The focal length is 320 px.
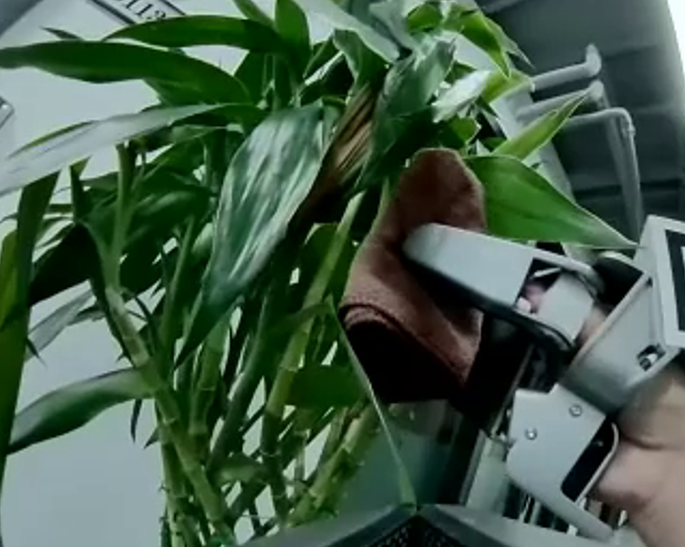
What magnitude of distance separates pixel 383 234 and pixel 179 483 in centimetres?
27.7

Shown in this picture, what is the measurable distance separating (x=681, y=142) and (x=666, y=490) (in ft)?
8.015

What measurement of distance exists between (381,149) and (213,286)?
13.3 centimetres

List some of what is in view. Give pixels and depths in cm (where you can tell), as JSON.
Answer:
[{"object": "cloth", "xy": [406, 256], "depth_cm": 17.8}, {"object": "thin hanging leaf", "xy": [406, 485]}]

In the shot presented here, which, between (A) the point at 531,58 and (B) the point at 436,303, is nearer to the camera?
(B) the point at 436,303

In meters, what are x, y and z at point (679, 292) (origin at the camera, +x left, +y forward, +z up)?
(-0.132, 0.088, 0.001)

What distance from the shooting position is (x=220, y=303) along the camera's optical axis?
0.461ft

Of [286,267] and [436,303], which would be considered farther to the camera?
[286,267]

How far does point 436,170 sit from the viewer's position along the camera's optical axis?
7.19 inches

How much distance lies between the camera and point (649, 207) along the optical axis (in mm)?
1800

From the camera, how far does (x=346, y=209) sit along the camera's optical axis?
24.8 centimetres

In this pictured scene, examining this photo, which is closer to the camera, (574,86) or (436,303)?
(436,303)

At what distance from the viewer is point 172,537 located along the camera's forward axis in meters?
0.245

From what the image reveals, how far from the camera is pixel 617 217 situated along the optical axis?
2.072 meters

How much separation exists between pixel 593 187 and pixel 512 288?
2.675 m

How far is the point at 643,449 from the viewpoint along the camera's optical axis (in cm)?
8.6

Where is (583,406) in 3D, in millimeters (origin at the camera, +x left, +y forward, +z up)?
(-97, 101, -51)

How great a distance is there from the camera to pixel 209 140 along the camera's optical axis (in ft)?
1.074
